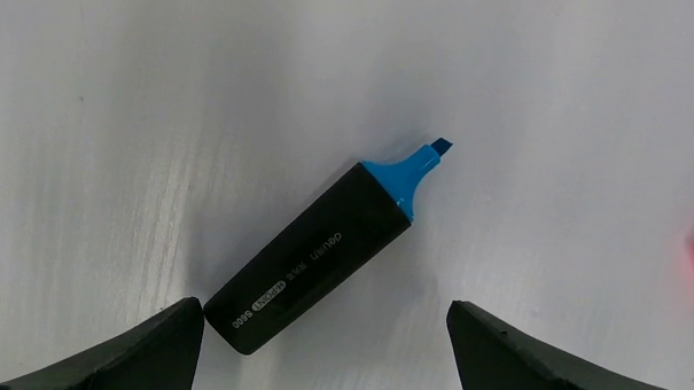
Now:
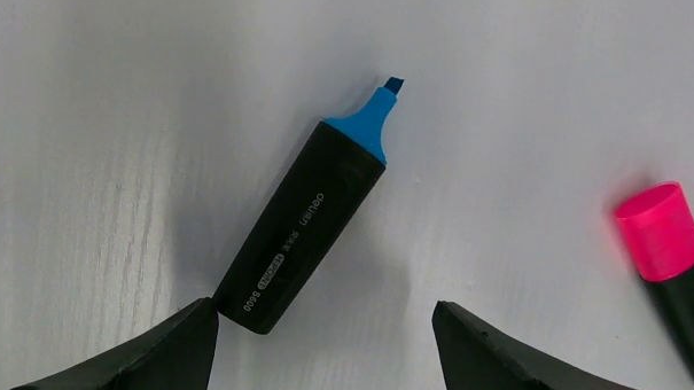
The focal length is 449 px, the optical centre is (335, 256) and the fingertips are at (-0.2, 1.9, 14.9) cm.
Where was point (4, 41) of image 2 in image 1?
[94, 42]
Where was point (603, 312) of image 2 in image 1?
[682, 343]
